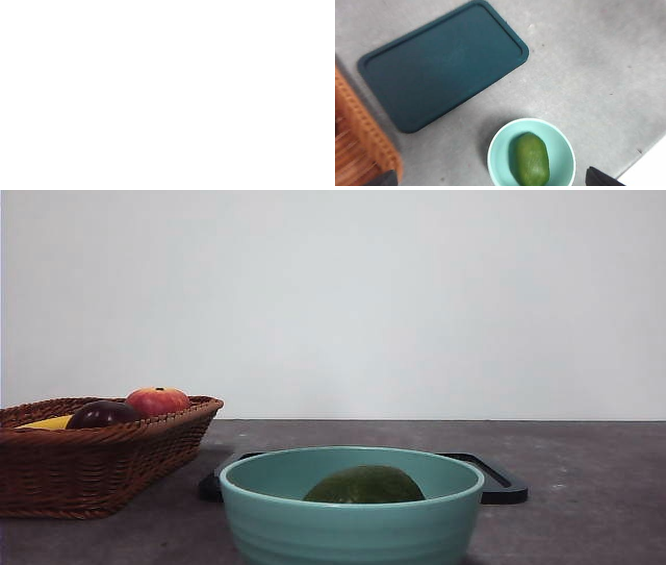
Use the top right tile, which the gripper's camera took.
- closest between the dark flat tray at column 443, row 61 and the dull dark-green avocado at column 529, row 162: dull dark-green avocado
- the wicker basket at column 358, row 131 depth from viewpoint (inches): 14.2
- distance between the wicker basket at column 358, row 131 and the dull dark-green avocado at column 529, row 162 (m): 0.242
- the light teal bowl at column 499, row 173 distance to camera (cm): 37.7
